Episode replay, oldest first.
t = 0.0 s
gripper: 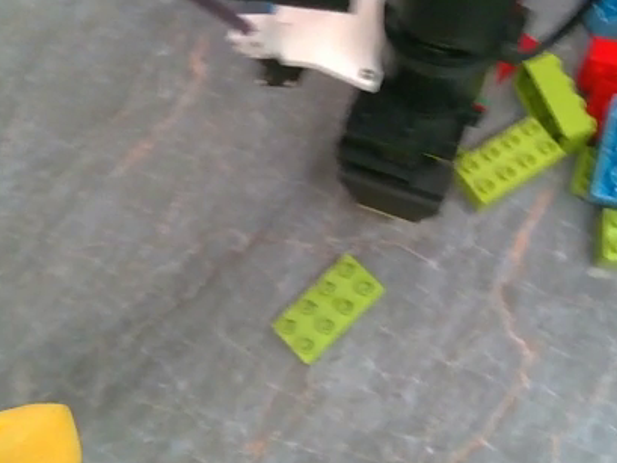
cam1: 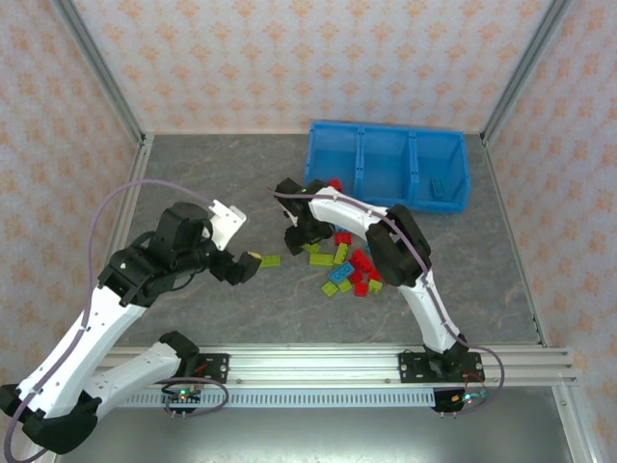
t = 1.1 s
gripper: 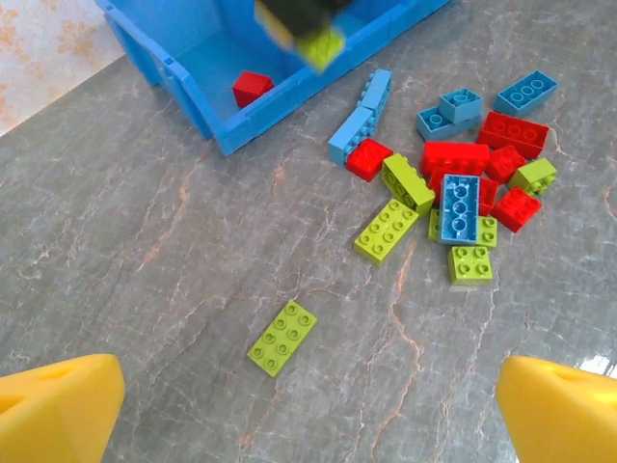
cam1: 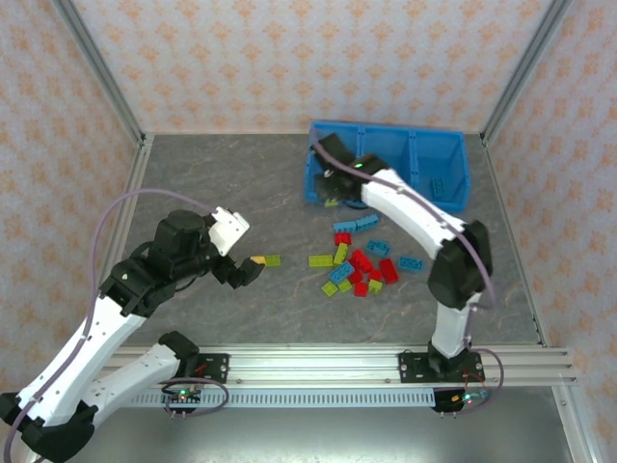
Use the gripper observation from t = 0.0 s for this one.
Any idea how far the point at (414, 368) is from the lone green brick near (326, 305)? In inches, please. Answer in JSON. {"result_in": 2.5}
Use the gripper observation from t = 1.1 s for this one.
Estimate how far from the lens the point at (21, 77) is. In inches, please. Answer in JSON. {"result_in": 20.2}
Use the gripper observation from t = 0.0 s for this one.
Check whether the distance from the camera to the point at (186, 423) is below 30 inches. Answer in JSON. {"result": true}
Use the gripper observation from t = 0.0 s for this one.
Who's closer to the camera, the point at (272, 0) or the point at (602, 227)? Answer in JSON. {"result": "point at (272, 0)"}
